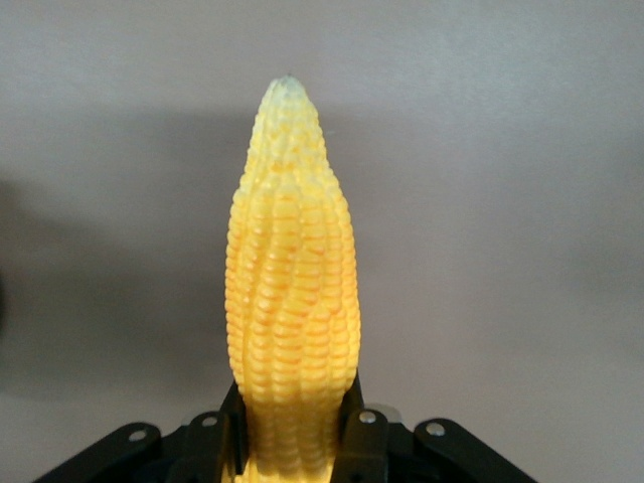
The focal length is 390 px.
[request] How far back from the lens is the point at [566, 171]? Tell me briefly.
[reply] About 11 inches from the camera.
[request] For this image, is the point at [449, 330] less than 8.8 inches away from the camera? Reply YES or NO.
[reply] NO
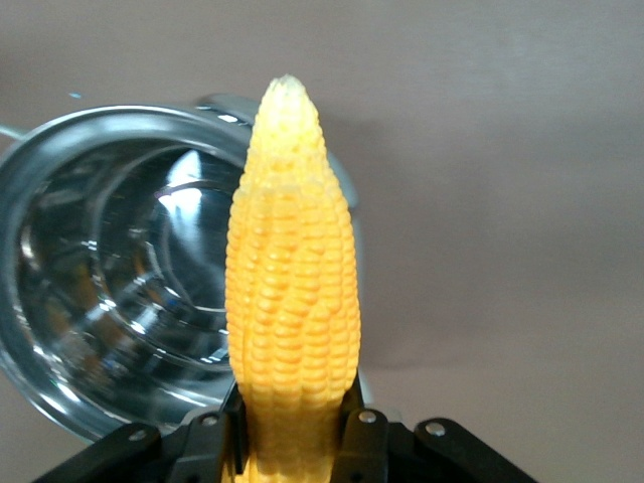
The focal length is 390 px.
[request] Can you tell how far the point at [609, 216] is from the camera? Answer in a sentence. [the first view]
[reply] The point at [609, 216] sits about 12 inches away.
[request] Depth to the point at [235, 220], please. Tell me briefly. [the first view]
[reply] Roughly 5 inches from the viewpoint.
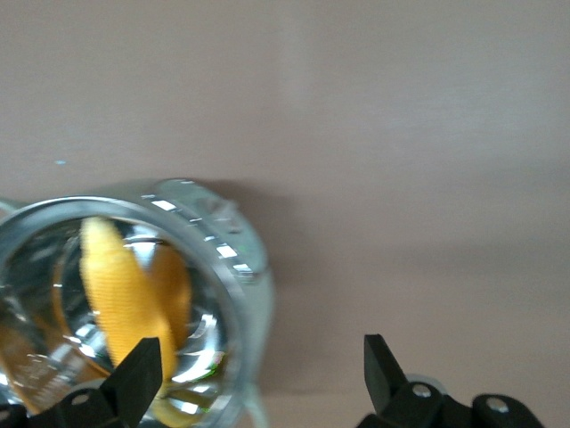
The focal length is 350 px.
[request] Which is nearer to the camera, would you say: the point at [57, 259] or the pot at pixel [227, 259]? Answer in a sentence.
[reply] That's the pot at pixel [227, 259].
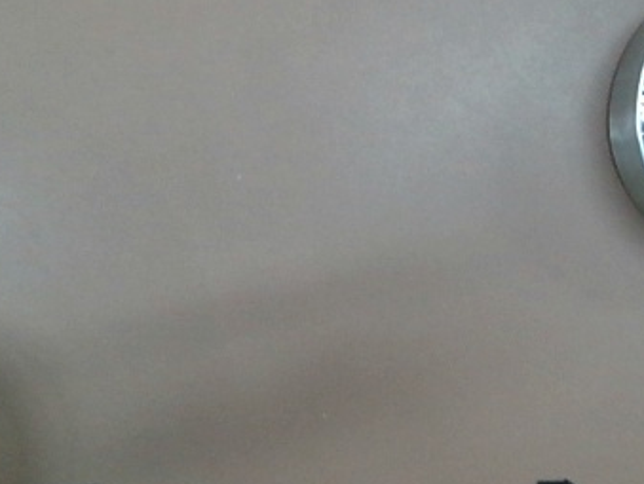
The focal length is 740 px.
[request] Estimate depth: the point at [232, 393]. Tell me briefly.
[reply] Estimated at 25 inches.
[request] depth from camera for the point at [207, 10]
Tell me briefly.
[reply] Roughly 24 inches from the viewpoint.
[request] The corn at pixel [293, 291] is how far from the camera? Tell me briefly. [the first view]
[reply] Around 4 inches.
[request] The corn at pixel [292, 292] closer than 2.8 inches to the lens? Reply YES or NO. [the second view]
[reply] NO
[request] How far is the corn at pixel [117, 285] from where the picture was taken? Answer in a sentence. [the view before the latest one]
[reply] I'd estimate 10 inches.
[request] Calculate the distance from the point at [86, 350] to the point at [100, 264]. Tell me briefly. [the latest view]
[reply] Best guess: 3 inches.
